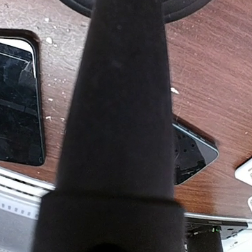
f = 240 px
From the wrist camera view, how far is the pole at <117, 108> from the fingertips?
76 mm.
